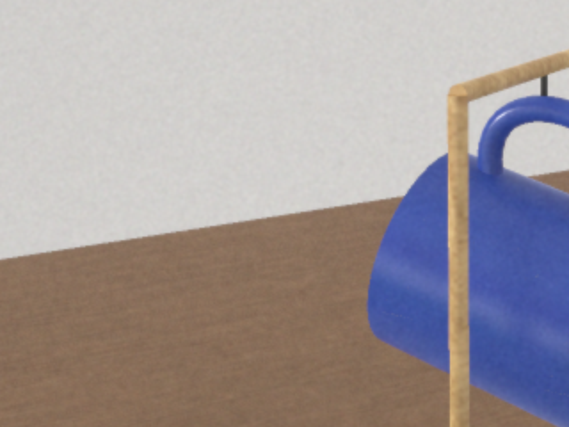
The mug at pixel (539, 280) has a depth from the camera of 47 centimeters.
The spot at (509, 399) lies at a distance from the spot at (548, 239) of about 6 centimeters.
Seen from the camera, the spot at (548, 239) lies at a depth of 47 centimeters.
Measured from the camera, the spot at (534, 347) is 46 centimeters away.
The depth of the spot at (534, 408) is 48 centimeters.
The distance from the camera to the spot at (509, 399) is 49 centimeters.
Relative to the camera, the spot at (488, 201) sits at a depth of 49 centimeters.
